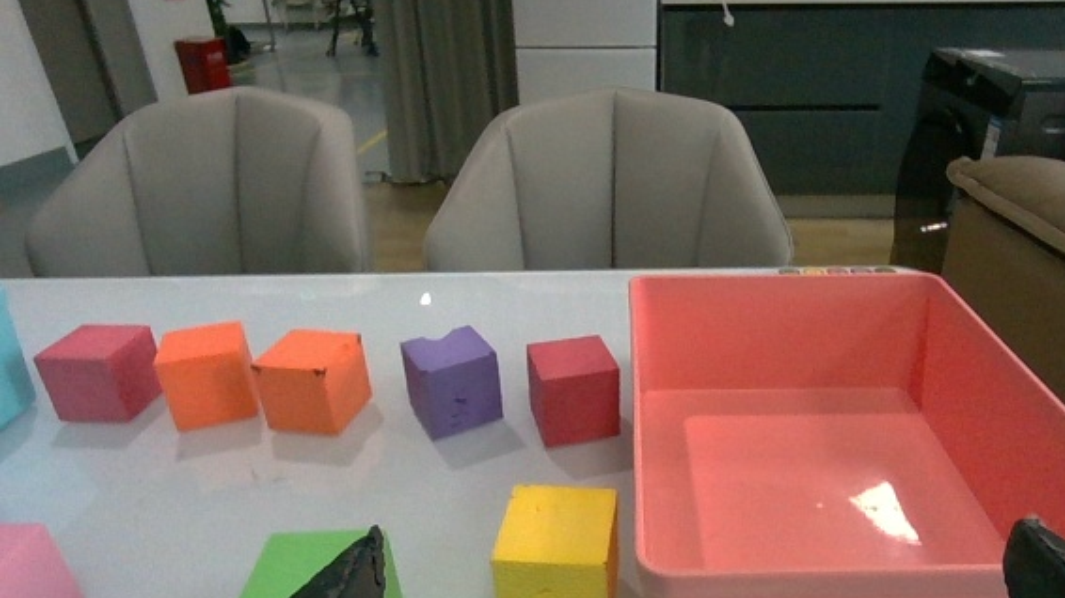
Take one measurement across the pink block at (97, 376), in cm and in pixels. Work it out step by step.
True span ≈ 7.9 cm
Edge pixels: (97, 326), (97, 420)
Span in the image = 420 - 326 = 94 px
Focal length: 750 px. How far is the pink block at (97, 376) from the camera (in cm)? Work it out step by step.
Distance from the camera = focal length · true span / span in the image = 750 · 7.9 / 94 = 63.0 cm
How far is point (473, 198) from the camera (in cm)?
99.6
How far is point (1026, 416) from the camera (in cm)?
45.0
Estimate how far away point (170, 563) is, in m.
0.470
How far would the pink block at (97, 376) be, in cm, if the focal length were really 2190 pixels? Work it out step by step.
Distance from the camera = focal length · true span / span in the image = 2190 · 7.9 / 94 = 184.1 cm
